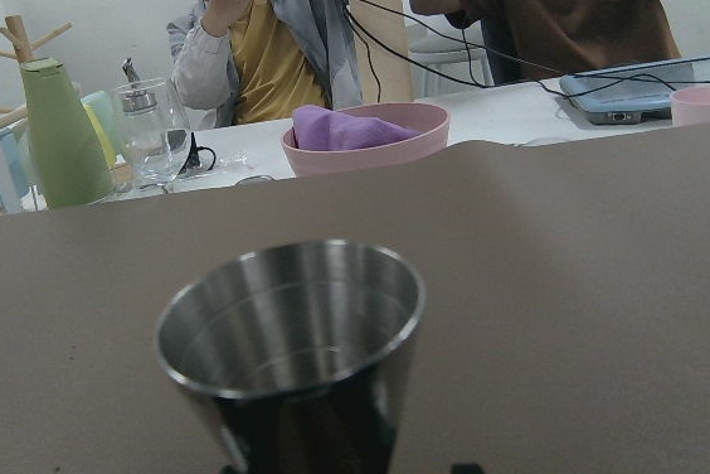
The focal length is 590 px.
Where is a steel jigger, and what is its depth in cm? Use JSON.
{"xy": [293, 353], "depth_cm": 12.7}
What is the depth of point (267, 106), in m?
1.47
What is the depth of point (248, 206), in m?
0.48
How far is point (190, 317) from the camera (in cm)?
11.3
